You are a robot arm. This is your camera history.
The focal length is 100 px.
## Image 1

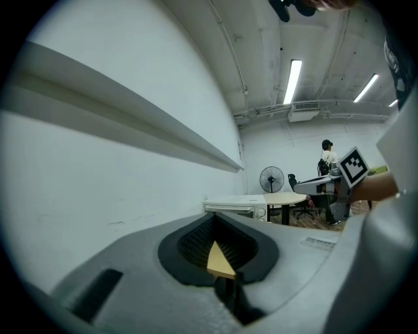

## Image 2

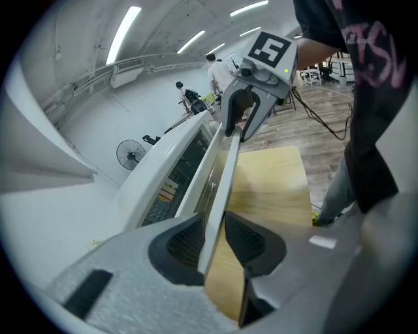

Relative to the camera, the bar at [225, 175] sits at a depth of 13.3 cm.
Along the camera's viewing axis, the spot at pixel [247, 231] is 6.3 cm out.
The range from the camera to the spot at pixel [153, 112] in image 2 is 279.0 cm.
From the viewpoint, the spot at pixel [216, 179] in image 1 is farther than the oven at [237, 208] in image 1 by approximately 75.7 cm.
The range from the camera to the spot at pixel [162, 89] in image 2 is 298.1 cm.
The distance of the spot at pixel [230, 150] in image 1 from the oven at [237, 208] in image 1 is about 115.7 cm.
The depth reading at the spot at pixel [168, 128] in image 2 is 318.7 cm.
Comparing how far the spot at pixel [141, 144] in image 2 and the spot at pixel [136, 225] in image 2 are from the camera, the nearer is the spot at pixel [136, 225] in image 2.
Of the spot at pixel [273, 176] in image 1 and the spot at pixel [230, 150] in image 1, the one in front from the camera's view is the spot at pixel [230, 150] in image 1.
